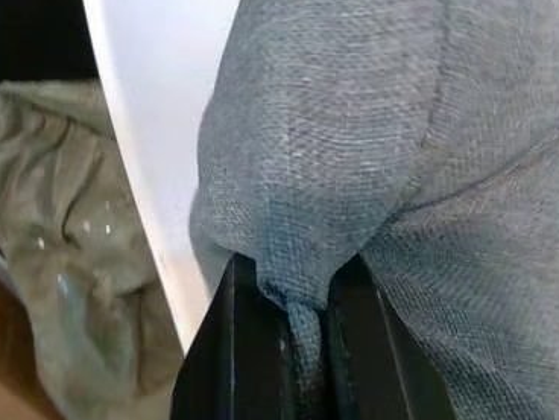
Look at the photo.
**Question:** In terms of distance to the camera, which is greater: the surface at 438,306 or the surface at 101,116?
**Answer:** The surface at 101,116.

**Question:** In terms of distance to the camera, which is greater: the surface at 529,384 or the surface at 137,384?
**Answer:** The surface at 137,384.

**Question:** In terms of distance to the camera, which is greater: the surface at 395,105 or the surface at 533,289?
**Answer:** The surface at 533,289.

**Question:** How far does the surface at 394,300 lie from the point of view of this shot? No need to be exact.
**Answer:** Roughly 10 cm.

